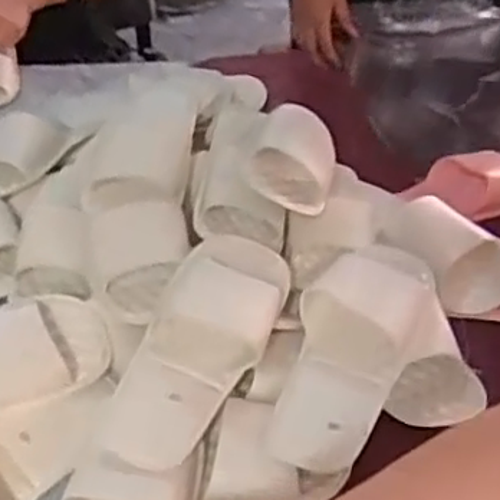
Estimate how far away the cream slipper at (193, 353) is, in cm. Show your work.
Edge pixels: (253, 241), (142, 469)
Real size parallel to the image plane ≈ 22.5 cm
Size in pixels = √((253 - 142)² + (469 - 241)²) = 254 px
Focal length ≈ 860 px
Distance from the camera = focal length · real size / size in pixels = 860 · 22.5 / 254 = 76.2 cm
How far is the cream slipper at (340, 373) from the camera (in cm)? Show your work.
Edge pixels: (392, 248), (297, 468)
Real size parallel to the image plane ≈ 21.8 cm
Size in pixels = √((392 - 297)² + (468 - 248)²) = 240 px
Distance from the camera = focal length · real size / size in pixels = 860 · 21.8 / 240 = 78.1 cm
